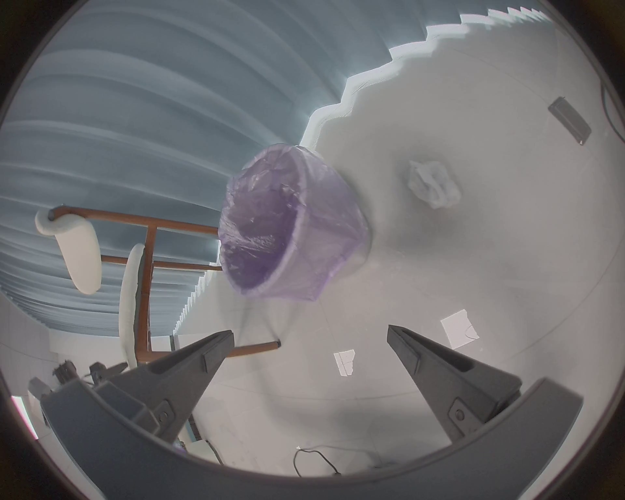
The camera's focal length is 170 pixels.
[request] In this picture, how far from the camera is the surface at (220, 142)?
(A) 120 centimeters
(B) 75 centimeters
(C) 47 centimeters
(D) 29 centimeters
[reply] C
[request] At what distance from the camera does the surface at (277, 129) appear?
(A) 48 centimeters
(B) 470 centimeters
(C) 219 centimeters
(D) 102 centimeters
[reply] A
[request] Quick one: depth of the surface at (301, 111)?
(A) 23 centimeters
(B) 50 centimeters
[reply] B
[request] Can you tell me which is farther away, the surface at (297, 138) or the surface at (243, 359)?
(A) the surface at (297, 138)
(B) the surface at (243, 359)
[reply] B
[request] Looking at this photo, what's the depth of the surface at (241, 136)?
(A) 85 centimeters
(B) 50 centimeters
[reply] B
